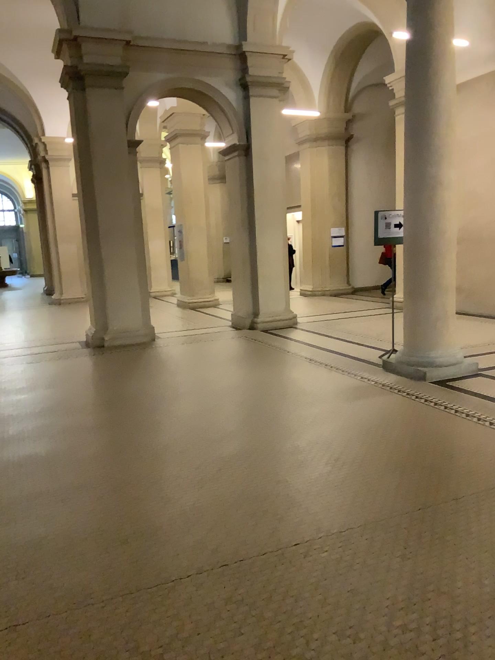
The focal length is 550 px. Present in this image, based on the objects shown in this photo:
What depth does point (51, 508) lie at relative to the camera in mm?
3295

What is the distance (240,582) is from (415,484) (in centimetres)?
139

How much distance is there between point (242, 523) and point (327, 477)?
2.50 feet

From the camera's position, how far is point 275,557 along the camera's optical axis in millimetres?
2664

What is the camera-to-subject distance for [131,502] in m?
3.30

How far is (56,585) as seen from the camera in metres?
2.53

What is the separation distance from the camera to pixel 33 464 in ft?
13.0

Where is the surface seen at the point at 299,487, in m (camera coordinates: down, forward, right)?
(1.02, 3.39, 0.33)

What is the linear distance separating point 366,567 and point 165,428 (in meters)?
2.37

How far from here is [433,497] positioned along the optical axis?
318 cm

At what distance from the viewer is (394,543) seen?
2.72 meters

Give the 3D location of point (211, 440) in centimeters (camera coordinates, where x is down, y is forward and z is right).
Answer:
(91, 424, -27)

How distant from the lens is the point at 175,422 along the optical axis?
184 inches

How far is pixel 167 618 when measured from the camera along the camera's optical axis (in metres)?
2.26

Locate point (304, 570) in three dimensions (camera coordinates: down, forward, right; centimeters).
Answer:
(115, 255, 27)
